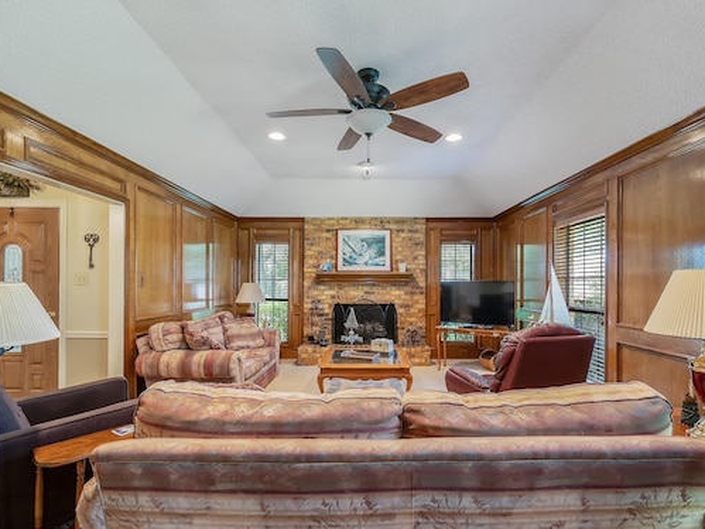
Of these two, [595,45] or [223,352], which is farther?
[223,352]

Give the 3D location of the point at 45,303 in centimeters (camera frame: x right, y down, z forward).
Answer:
(-305, 40, 373)

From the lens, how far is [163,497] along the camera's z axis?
1051mm

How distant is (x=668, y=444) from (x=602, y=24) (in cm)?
239

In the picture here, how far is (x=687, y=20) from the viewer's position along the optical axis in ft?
6.26

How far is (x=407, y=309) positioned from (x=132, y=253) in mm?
4183

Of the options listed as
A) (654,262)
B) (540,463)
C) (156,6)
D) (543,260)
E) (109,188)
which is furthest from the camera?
(543,260)

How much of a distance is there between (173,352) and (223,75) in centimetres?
249

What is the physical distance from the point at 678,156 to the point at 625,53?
889 millimetres

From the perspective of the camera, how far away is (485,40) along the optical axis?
2369 mm

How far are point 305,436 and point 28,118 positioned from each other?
9.33 ft

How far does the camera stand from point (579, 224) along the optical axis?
3.92 m

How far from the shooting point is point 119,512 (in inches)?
42.2

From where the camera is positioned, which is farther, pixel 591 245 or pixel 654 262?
pixel 591 245

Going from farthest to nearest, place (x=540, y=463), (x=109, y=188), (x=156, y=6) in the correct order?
(x=109, y=188) → (x=156, y=6) → (x=540, y=463)

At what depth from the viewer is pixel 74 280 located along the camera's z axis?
375cm

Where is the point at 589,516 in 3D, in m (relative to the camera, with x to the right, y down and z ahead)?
(0.71, 0.75, 1.01)

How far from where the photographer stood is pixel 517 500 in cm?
100

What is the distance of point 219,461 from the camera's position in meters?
1.03

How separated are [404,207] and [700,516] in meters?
5.41

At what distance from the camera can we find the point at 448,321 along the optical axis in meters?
5.92

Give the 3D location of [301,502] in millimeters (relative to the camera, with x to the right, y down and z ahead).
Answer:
(-145, 693, 1025)

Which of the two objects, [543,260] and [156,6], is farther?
[543,260]
